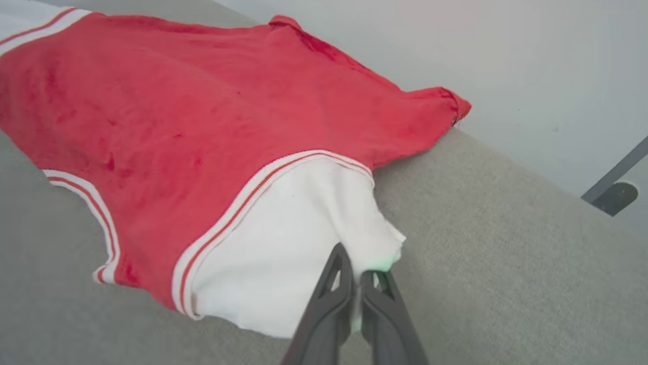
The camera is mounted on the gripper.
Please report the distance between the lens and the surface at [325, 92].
about 0.369 m
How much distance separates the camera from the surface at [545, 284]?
about 0.231 m
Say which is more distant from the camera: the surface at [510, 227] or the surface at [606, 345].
the surface at [510, 227]
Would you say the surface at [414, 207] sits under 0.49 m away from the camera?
yes
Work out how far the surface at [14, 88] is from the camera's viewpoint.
about 0.281 m
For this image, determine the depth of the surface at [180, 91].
about 0.253 m
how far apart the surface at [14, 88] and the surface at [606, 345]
about 0.524 m
